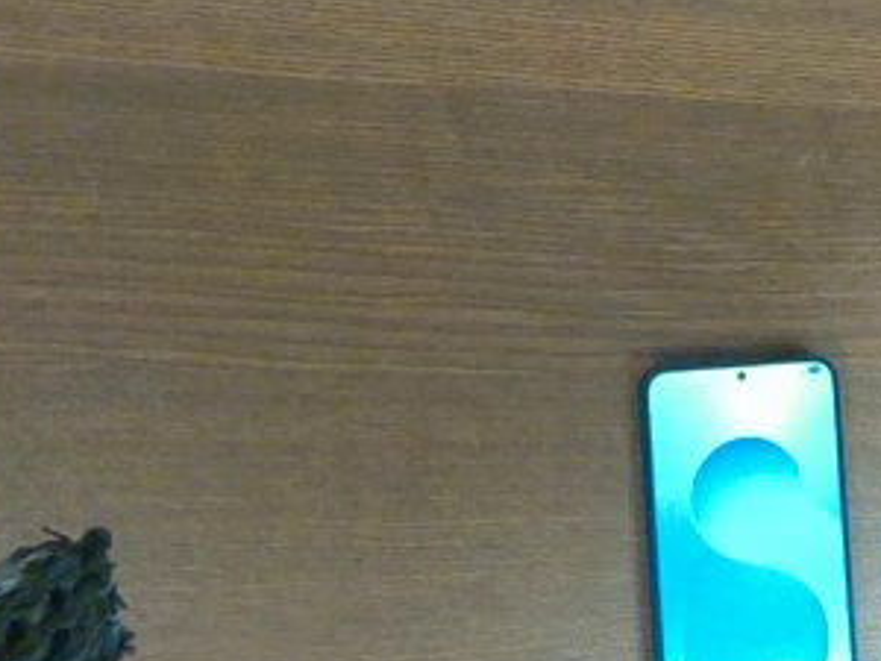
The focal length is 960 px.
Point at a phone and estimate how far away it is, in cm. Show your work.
Location: (756, 627)
Edge pixels: (655, 583), (846, 571)
Size in pixels = √((846 − 655)² + (583 − 571)²) = 191 px
True size ≈ 7.2 cm
Distance from the camera = focal length × true size / size in pixels = 960 × 7.2 / 191 = 36.2 cm
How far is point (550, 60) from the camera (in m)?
0.36
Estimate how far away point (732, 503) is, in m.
0.35
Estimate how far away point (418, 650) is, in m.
0.34
